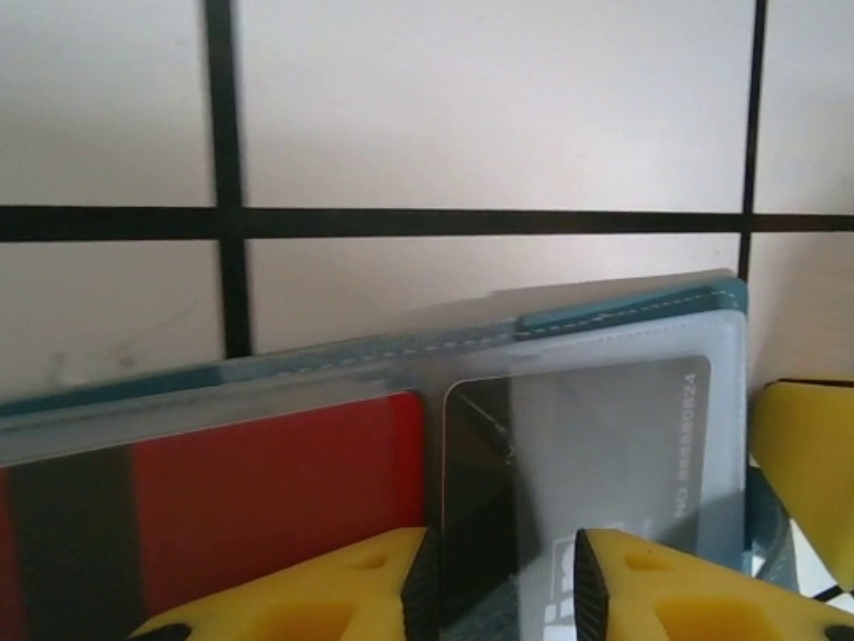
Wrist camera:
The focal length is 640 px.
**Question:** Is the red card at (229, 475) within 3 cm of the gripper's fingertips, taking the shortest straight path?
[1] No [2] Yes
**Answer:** [1]

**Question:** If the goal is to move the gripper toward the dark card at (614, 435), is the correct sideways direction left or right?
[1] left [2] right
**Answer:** [2]

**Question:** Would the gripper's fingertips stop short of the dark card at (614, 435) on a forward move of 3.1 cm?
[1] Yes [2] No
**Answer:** [2]

